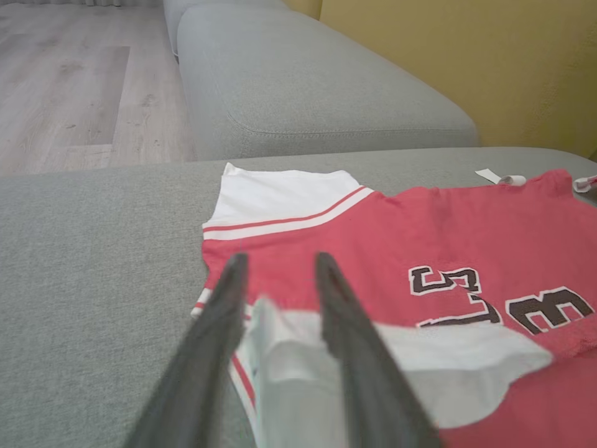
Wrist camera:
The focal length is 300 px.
In this image, the depth of pixel <153, 370> is roughly 15.5 centimetres.
From the viewpoint of this photo, pixel <52, 274> is 18.9 centimetres away.
As for pixel <583, 53> and pixel <192, 19>, the farther away is pixel <192, 19>.
In this image, the depth of pixel <569, 228> is roughly 31.3 centimetres.
